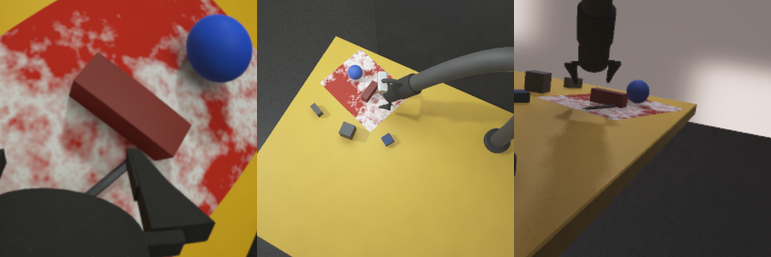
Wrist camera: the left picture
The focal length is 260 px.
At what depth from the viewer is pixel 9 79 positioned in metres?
0.174

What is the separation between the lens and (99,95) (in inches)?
6.31

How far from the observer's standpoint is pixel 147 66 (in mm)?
211

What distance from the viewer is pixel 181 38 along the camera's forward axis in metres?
0.229

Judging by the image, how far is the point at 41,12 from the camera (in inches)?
7.55

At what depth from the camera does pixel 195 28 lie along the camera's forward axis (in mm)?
192

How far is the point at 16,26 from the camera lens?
0.183 metres

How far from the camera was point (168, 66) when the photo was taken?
0.713 feet

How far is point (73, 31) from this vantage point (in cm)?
19.7

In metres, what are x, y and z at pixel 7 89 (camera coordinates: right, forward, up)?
(-0.086, 0.172, 0.029)
